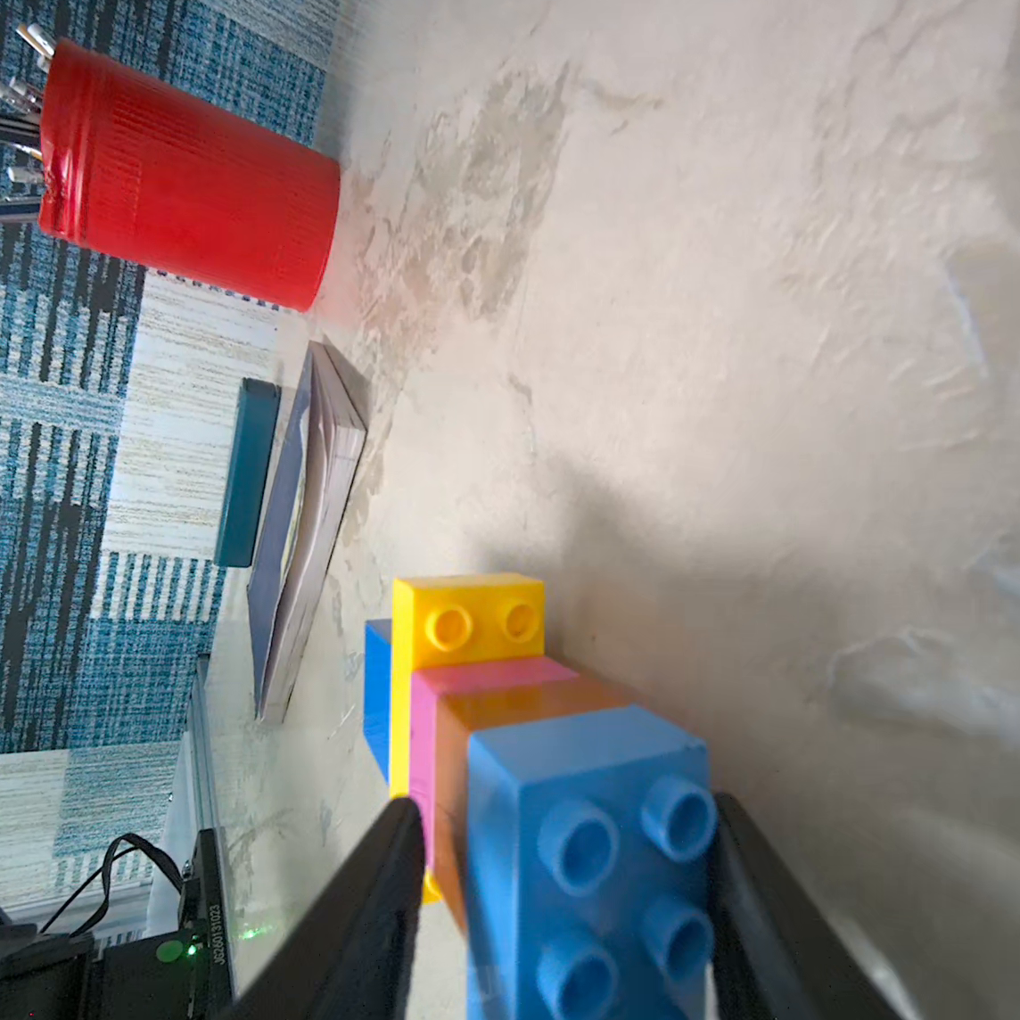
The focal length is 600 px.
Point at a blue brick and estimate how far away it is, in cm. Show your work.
Position in the image: (591, 804)
Edges: (468, 871), (707, 871)
Span in the image = 707 - 468 = 239 px
Actual span ~ 3.3 cm
Distance from the camera = focal length * actual span / span in the image = 600 * 3.3 / 239 = 8.3 cm
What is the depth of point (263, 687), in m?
0.355
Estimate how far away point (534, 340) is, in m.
0.190
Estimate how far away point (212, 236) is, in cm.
38.3
